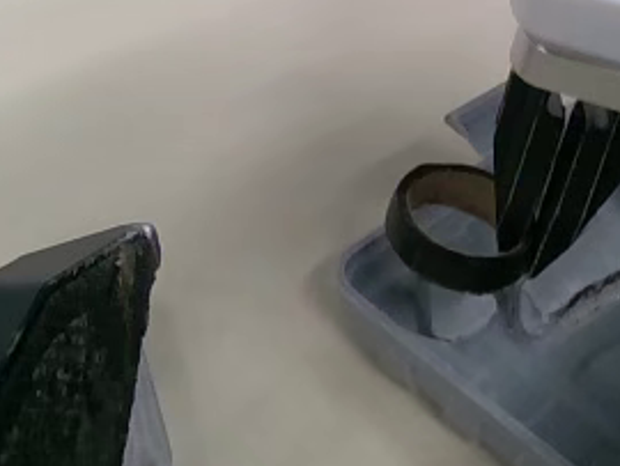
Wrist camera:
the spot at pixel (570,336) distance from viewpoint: 25.5 cm
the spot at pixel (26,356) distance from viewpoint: 7.0 cm
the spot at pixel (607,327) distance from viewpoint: 25.8 cm
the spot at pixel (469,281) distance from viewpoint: 23.3 cm
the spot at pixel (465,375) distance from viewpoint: 24.4 cm
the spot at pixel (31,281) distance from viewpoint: 7.8 cm
